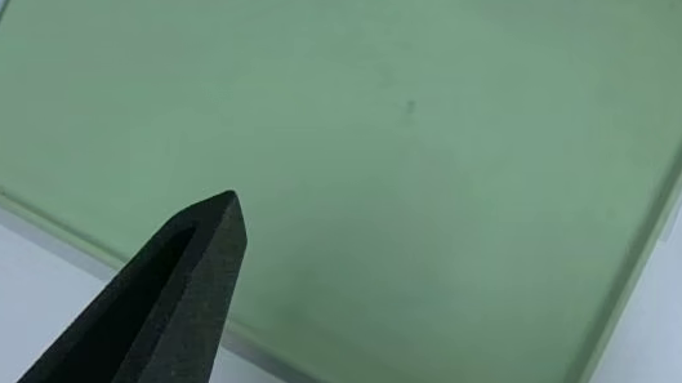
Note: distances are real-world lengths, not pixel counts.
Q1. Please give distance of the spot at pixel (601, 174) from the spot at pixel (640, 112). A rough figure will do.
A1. 3 centimeters

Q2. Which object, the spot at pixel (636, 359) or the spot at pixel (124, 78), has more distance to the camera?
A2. the spot at pixel (124, 78)

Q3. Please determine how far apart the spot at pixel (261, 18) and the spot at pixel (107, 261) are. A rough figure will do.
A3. 12 centimeters

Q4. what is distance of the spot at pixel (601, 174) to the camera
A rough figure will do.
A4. 31 centimeters

